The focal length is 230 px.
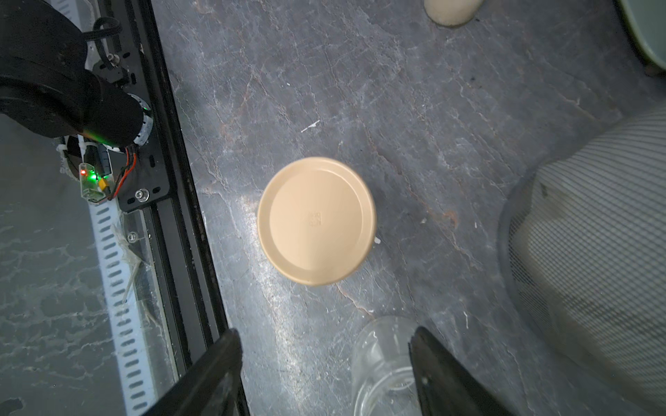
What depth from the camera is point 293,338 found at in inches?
10.07

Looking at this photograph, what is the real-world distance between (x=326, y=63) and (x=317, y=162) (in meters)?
0.186

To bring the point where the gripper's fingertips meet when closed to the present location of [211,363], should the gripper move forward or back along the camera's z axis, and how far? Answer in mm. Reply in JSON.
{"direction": "back", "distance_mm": 22}

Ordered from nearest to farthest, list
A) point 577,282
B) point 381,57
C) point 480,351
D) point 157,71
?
point 577,282 < point 480,351 < point 381,57 < point 157,71

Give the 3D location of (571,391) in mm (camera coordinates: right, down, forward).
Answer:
(235, 164, 222)

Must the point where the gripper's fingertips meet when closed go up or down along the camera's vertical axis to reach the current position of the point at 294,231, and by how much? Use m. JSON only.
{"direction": "up", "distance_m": 0.036}

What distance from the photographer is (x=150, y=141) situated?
0.952 feet

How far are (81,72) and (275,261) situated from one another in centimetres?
25.1

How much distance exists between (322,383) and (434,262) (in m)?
0.169

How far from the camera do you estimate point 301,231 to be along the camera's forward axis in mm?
158

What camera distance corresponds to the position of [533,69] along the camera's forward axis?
258 mm

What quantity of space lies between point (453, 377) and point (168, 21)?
45.9 centimetres

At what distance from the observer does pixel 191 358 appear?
0.266 m

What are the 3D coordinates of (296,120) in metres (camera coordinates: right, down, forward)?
(-0.036, -0.099, 0.284)

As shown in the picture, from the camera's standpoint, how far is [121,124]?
0.260m

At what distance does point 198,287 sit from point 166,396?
9.77 inches

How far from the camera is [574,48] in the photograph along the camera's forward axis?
0.256m

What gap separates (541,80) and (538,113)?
0.037 m

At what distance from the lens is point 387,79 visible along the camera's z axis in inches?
10.87

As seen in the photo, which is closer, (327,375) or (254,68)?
(327,375)

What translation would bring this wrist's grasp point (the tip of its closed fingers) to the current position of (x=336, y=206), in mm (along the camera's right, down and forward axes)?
(6, -51, 61)

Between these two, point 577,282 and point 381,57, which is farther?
point 381,57

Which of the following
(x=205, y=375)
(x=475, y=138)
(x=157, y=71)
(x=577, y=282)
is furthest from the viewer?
(x=157, y=71)

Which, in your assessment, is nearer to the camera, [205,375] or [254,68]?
[205,375]

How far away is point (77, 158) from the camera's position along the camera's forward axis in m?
0.307

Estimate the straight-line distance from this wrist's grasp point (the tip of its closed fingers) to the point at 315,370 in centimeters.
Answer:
19.2

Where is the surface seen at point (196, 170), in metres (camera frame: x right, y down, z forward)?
(-0.163, -0.043, 0.291)
